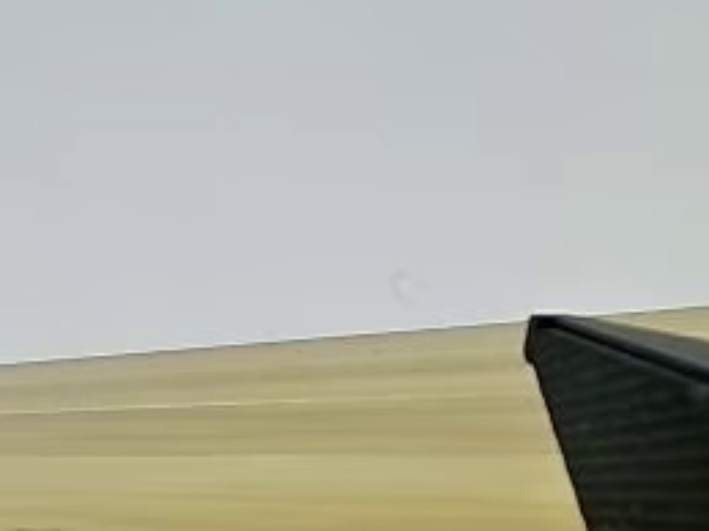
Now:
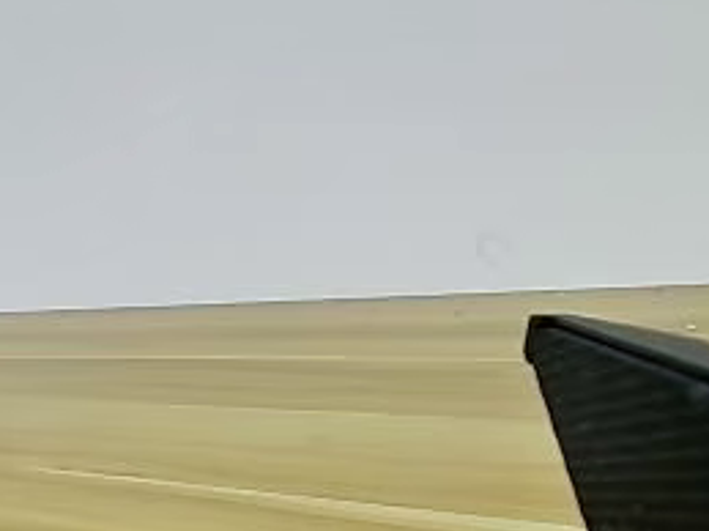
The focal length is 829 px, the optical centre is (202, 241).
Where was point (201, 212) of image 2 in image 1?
[130, 262]
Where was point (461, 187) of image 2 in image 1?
[377, 230]
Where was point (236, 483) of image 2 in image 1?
out of view
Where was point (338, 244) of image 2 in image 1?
[263, 290]
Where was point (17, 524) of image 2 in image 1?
out of view
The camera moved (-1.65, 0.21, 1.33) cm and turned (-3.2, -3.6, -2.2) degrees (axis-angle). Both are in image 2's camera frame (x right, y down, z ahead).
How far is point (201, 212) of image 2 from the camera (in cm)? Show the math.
Same point in image 1: (130, 262)
Lens distortion: small
With the camera's turn undone = (130, 262) rotated by (3.2, 3.6, 2.2) degrees = (182, 214)
Disparity in x = 182 - 201 = -19 px
Pixels from centre = 182 - 202 = -20 px
Depth = (focal length * move right - pixels from centre * move ahead) / disparity = (829 * (-1.65) - (-20) * 1.33) / (-19) = (-1367.85 - (-26.6)) / (-19) = -1341.25 / (-19) = 70.6 cm
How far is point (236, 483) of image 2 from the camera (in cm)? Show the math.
Same point in image 1: out of view, so can't triangulate
Depth by eye ~ 37.1 cm
